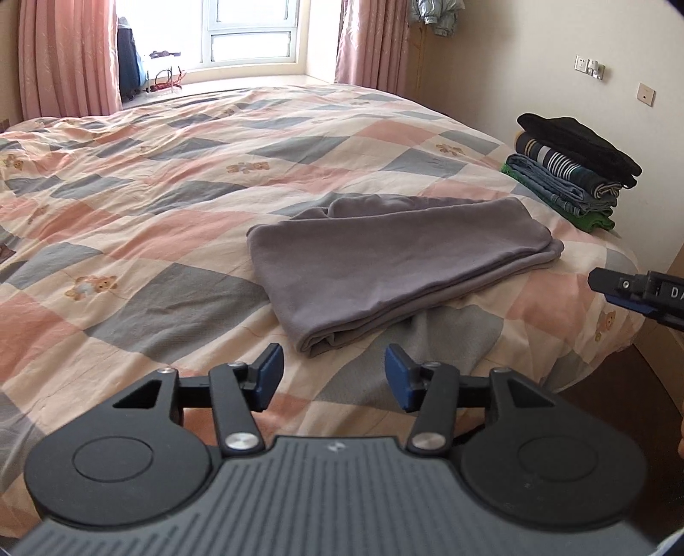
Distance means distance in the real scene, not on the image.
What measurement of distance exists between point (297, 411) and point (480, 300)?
226 mm

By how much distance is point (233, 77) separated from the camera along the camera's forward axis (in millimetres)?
2253

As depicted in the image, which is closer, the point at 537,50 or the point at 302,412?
the point at 302,412

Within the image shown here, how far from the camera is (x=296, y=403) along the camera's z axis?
0.229 metres

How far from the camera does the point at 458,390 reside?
0.268 feet

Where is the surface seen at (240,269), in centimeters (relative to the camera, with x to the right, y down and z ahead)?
(-10.5, -0.4, 33.9)

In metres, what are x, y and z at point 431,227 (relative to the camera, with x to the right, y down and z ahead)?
(0.126, -0.060, 0.405)

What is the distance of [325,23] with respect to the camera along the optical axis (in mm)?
1882

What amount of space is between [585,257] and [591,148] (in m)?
0.253

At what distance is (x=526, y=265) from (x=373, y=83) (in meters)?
2.005

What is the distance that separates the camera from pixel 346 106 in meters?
1.036

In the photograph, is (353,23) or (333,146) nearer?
(333,146)

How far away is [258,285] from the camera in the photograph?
12.74 inches

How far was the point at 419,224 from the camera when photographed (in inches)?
15.81

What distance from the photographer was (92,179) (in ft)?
1.767

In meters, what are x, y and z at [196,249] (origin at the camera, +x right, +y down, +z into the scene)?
(-0.167, -0.028, 0.356)

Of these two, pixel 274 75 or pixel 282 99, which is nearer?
pixel 282 99

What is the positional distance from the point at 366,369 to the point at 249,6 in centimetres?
298.5

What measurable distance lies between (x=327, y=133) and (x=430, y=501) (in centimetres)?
75.7

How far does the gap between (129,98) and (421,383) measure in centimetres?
236.6

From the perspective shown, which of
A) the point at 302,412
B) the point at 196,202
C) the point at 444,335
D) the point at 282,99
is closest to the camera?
the point at 302,412

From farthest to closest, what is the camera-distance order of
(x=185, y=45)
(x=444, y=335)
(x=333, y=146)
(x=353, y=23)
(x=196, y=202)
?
1. (x=185, y=45)
2. (x=353, y=23)
3. (x=333, y=146)
4. (x=196, y=202)
5. (x=444, y=335)

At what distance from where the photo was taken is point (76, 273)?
0.316 metres
